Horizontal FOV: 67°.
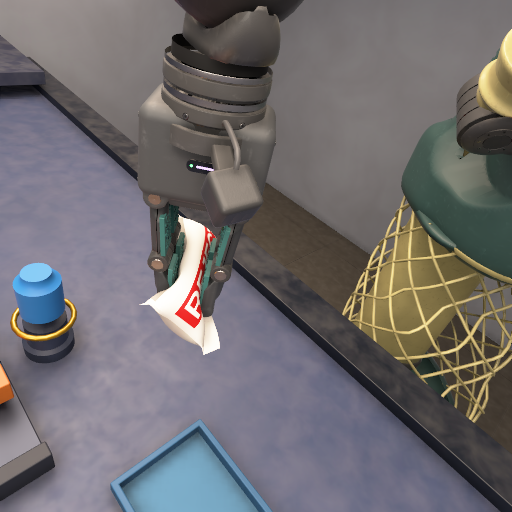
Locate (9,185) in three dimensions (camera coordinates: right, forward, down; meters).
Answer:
(-0.553, 0.865, -0.158)

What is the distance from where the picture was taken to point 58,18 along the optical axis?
66.24 inches

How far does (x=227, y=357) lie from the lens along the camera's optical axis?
2.071 ft

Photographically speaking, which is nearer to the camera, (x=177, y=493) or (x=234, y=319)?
(x=177, y=493)

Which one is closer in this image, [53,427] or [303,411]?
[53,427]

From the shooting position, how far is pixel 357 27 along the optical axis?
202.2 centimetres

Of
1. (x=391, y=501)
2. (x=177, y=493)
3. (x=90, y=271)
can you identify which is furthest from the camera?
(x=90, y=271)

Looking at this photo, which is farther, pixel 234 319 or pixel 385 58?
pixel 385 58

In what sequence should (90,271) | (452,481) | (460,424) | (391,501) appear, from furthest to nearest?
(90,271) > (460,424) > (452,481) > (391,501)

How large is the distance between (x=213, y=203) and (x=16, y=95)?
4.504 ft

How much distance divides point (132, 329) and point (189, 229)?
1.154 ft

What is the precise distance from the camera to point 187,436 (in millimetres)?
509

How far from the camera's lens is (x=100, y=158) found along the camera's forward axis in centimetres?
104.0

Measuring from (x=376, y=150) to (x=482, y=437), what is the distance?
1.829 m

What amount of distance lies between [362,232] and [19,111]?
6.143 ft

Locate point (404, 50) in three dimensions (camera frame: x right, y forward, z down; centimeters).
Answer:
(72.9, 189.3, -100.9)

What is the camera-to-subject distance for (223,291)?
74.7 cm

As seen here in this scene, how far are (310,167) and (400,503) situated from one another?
2.220m

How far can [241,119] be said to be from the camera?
217 mm

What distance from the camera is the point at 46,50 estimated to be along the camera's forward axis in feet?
5.646

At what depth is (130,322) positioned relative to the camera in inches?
25.39

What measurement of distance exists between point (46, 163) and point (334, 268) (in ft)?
5.312

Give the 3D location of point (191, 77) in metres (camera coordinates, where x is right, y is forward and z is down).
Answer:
(-0.034, 0.201, -0.093)
